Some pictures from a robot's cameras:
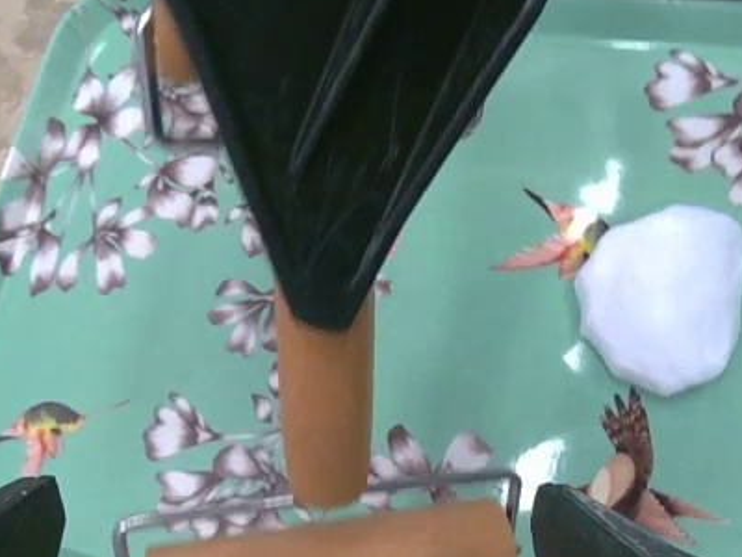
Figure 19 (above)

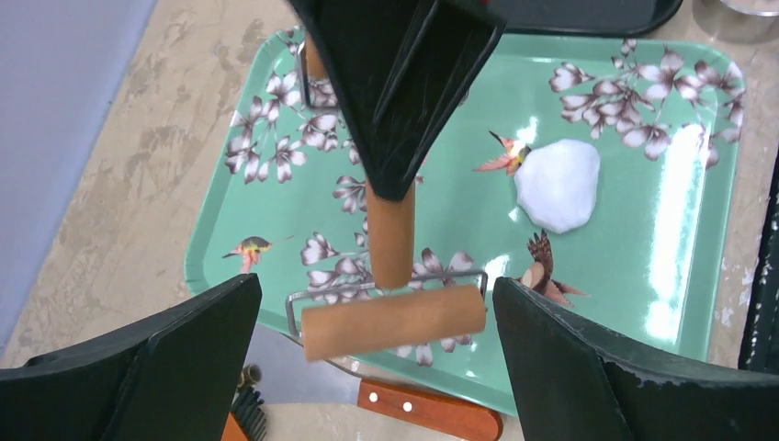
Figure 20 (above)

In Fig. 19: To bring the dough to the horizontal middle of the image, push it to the left.
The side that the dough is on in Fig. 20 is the right.
